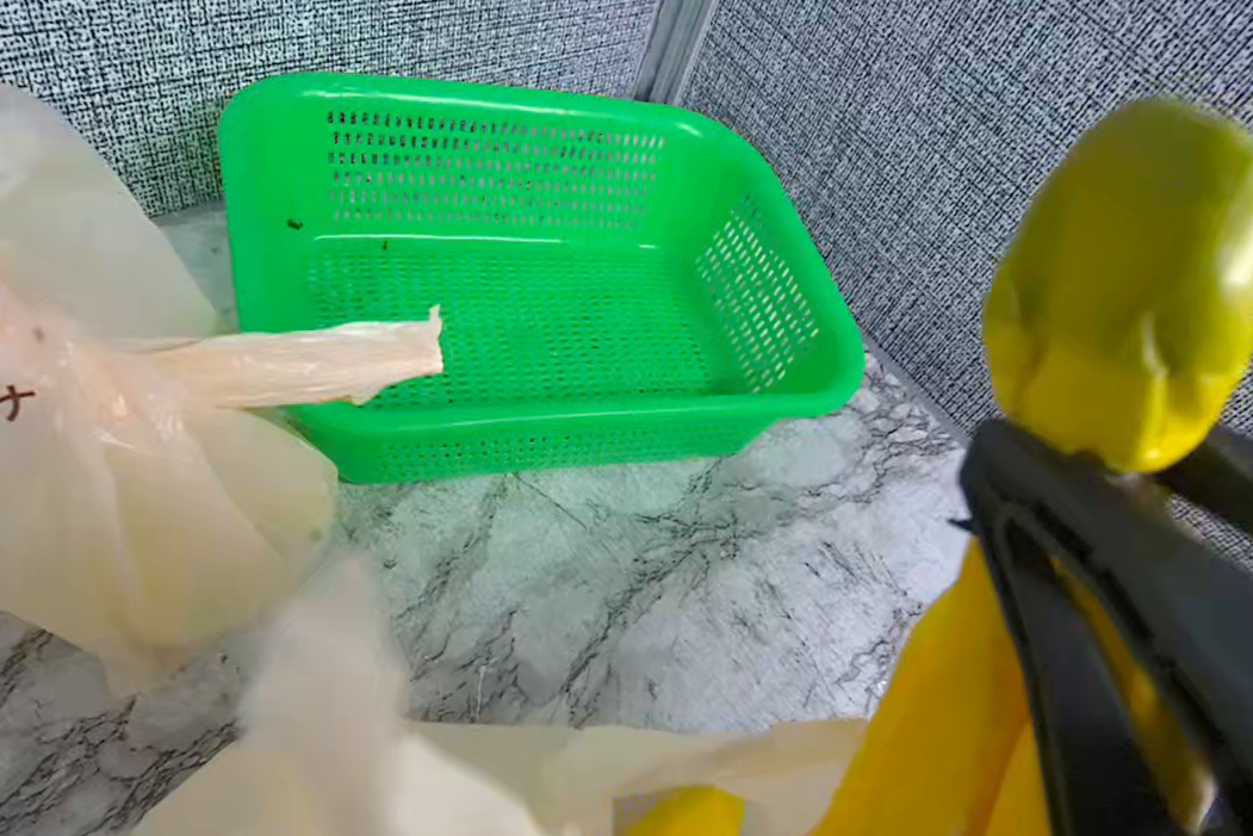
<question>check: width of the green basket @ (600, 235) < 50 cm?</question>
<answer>Yes.</answer>
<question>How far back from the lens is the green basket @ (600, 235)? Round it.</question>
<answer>I'd say 62 cm.</answer>
